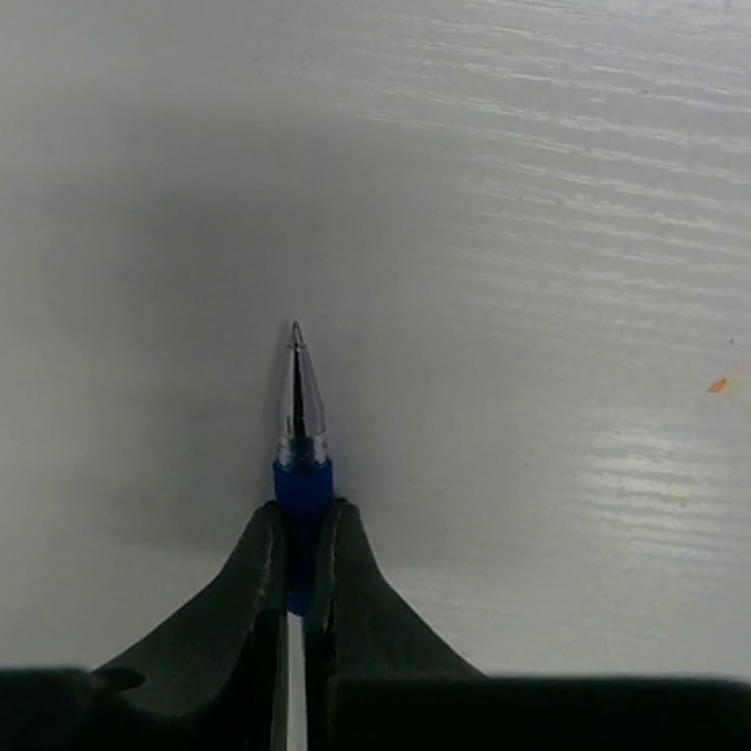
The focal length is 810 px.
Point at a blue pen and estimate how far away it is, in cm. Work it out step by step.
Pixel: (302, 469)
Edges: (273, 473), (331, 466)
Size in the image = sqrt((331 - 273)**2 + (473 - 466)**2) = 58 px
Physical size ~ 1.0 cm
Distance = focal length * physical size / size in the image = 810 * 1.0 / 58 = 14.0 cm
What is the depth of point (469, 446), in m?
0.144
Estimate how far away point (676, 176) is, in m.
0.124
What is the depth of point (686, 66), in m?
0.118
